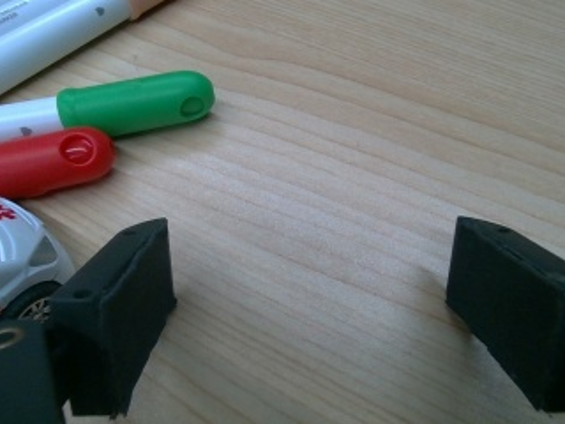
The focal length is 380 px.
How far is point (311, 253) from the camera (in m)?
0.112
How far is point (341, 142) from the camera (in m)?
0.132
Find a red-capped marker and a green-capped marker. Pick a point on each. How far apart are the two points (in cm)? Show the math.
Red-capped marker: at (18, 168), depth ~ 10.8 cm
Green-capped marker: at (138, 105), depth ~ 12.1 cm
Gap across the image ~ 3.7 cm
Depth gap = 12.1 - 10.8 = 1.3 cm
Distance = sqrt(gap across the image**2 + depth gap**2) = sqrt(3.7**2 + 1.3**2) = 3.9 cm
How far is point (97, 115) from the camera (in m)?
0.119
